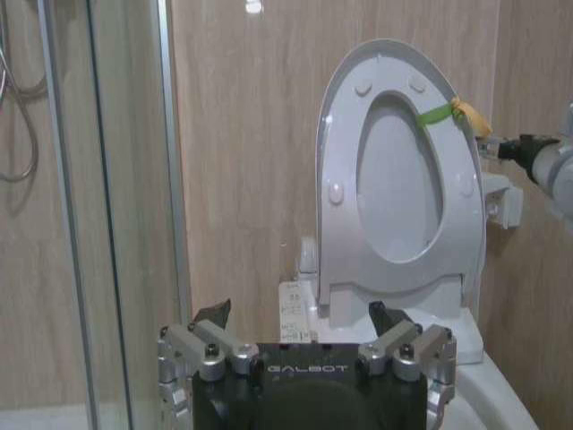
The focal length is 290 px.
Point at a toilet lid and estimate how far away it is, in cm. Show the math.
Position in the image: (400, 219)
Endpoints: (316, 172), (478, 168)
Span in pixels = sqrt((478 - 316)^2 + (172 - 168)^2) = 162 px
Real span ≈ 35.9 cm
Depth = focal length * real span / span in pixels = 290 * 35.9 / 162 = 64.3 cm
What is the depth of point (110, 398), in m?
0.59
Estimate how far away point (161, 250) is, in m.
0.87
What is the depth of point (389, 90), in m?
0.66
